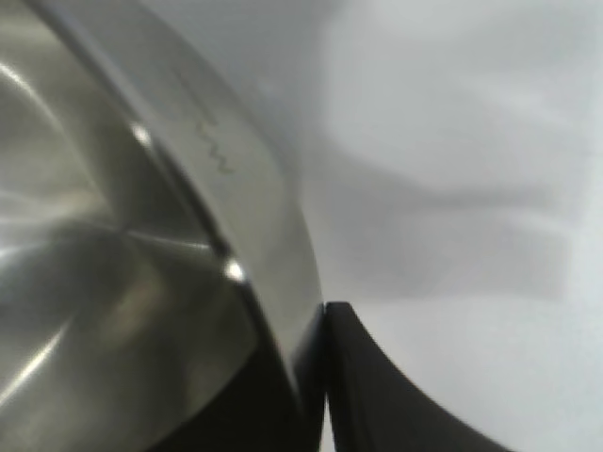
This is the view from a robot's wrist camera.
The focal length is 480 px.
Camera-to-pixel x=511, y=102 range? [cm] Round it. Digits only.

13

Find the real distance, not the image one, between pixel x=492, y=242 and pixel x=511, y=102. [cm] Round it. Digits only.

4

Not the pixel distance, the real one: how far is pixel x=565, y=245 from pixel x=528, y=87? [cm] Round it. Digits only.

4

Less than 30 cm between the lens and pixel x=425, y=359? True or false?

true

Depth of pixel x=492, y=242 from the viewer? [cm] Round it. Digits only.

14

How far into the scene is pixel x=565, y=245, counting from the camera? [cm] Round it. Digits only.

13

